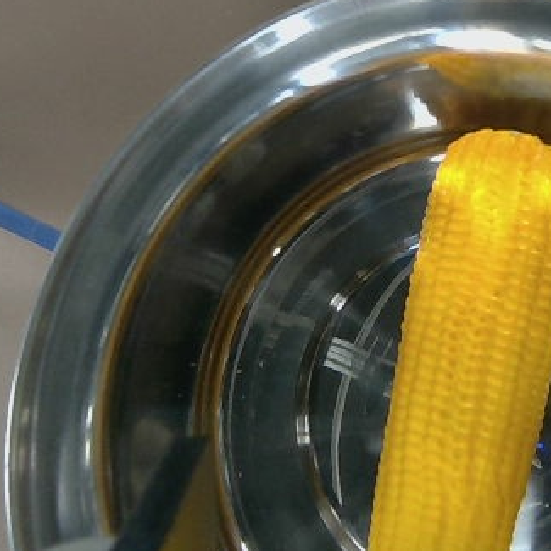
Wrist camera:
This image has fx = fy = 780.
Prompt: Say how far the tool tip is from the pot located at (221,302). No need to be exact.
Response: 131 mm.

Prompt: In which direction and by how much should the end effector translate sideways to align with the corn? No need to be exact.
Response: 19 mm to the right.

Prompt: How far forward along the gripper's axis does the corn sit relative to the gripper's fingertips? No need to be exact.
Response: 78 mm.

